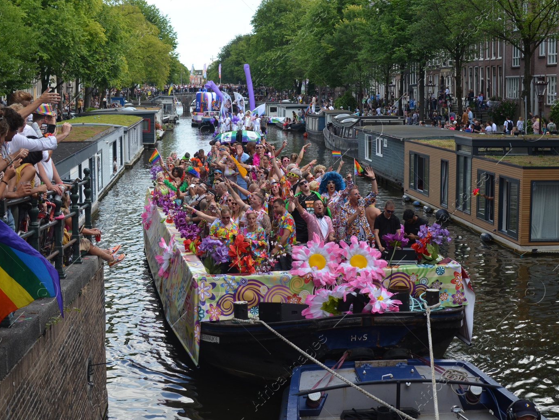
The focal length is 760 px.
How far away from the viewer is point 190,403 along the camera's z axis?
414 inches

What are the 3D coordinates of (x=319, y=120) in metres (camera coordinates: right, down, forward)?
(3.28, -7.41, 62.96)

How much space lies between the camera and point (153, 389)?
11.0 meters

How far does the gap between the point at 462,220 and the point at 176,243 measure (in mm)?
12904

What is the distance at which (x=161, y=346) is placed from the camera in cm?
1276

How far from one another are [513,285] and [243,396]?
25.2 feet

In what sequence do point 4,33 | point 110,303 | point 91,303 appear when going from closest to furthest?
point 91,303
point 110,303
point 4,33

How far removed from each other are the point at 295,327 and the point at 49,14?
38518mm

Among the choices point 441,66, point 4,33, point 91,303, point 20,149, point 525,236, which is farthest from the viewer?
point 441,66

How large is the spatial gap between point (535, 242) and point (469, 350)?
744 centimetres

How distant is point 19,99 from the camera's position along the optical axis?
7803mm

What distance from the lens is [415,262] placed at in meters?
10.1

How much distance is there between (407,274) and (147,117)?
46.9m

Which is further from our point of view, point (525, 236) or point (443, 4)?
point (443, 4)

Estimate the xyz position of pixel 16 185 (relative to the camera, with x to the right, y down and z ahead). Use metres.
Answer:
(-2.37, -0.22, 6.89)

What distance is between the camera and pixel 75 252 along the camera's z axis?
314 inches

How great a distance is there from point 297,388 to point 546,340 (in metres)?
6.00

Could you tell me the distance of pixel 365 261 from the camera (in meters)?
9.04

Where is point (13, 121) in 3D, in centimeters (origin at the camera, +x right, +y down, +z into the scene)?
(-224, -74, 643)

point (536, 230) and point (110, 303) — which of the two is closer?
point (110, 303)

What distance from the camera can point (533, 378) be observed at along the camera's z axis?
1107cm

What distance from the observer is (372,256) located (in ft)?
29.6

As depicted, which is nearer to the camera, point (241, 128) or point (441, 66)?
point (241, 128)
